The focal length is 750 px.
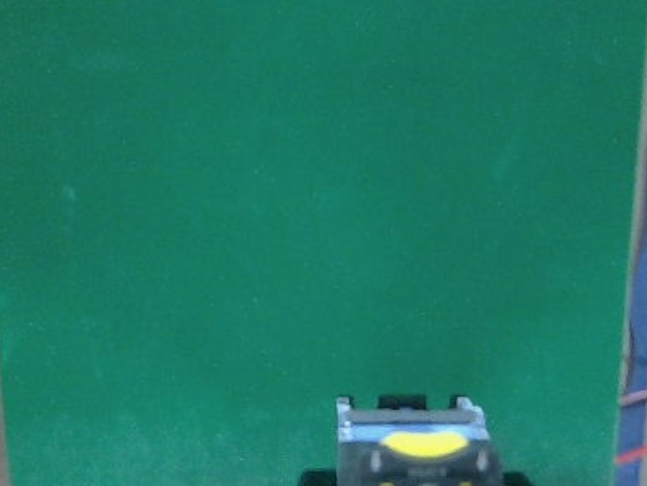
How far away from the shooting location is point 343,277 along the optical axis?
0.18 metres

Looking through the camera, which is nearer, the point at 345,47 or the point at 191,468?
the point at 345,47

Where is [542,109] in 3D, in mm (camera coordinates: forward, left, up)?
(170, -51, 31)

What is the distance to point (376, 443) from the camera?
0.439 ft

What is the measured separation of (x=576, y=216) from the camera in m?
0.17

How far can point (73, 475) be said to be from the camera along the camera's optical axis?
18.4cm

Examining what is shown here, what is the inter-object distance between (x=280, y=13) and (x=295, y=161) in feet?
0.11

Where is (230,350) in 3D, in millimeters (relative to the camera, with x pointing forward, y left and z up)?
(179, 22, -26)

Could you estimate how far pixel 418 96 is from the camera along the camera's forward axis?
16.8 centimetres

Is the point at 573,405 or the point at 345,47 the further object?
the point at 573,405

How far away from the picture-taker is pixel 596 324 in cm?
18.1

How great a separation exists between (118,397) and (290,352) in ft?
0.14

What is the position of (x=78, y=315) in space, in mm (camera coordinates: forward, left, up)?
(175, 56, -17)

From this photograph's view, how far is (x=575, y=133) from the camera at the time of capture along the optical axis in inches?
6.74

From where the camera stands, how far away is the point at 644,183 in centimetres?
24.8

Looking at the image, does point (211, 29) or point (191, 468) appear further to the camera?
point (191, 468)

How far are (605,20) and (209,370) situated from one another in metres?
0.12

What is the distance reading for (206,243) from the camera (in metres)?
0.17

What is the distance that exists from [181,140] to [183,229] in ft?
0.07

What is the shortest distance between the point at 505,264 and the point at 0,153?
117 mm

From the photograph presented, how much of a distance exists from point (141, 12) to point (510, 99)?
0.08 metres
